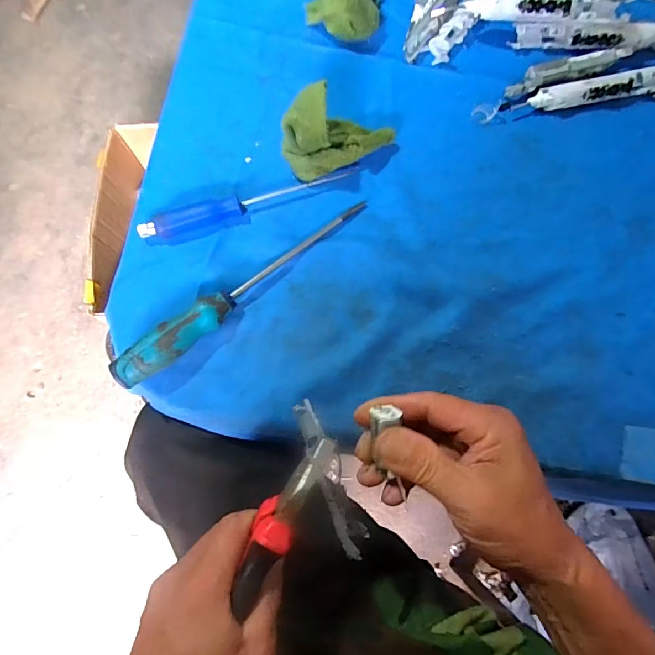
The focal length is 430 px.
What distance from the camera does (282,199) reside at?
393mm

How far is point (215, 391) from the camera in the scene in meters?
0.356

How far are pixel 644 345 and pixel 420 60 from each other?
33.5cm

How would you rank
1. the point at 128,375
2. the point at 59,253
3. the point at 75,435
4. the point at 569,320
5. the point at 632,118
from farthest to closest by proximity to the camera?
1. the point at 59,253
2. the point at 75,435
3. the point at 632,118
4. the point at 569,320
5. the point at 128,375

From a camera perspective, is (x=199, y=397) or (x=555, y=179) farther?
(x=555, y=179)

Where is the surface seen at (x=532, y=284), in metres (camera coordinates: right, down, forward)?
(0.175, -0.036, 0.370)

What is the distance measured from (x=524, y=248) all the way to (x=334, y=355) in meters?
0.193

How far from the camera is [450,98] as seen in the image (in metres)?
0.424

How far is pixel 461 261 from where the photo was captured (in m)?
0.376

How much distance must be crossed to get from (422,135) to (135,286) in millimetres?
300

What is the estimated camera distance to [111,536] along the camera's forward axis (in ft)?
3.181

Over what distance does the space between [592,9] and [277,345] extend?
1.395 feet

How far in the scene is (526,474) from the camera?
0.243 metres

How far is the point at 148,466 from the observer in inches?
14.37

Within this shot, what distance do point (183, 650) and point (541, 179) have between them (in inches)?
17.59

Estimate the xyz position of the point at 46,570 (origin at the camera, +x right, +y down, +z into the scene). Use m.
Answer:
(-0.613, 0.530, 0.934)

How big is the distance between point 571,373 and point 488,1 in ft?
1.153

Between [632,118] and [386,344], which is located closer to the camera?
[386,344]

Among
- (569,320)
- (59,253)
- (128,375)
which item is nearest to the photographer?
(128,375)

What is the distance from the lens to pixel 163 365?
336 millimetres

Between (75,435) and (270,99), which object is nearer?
(270,99)

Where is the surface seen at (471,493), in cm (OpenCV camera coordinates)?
(7.8, 9.1, 23.4)

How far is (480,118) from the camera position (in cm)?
41.6
